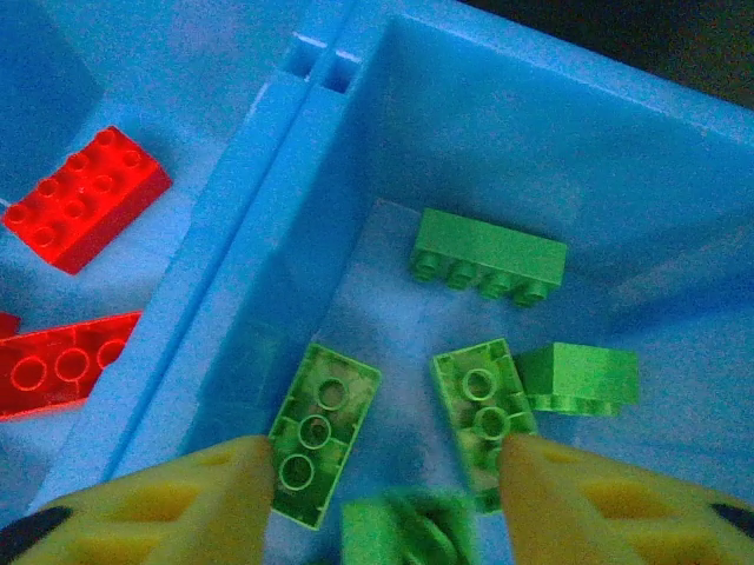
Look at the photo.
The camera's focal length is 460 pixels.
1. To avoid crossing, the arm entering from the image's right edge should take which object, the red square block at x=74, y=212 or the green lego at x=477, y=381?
The green lego.
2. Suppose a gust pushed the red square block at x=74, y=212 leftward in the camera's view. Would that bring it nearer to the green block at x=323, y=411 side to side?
No.
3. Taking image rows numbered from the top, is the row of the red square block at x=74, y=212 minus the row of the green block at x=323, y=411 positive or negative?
Negative.
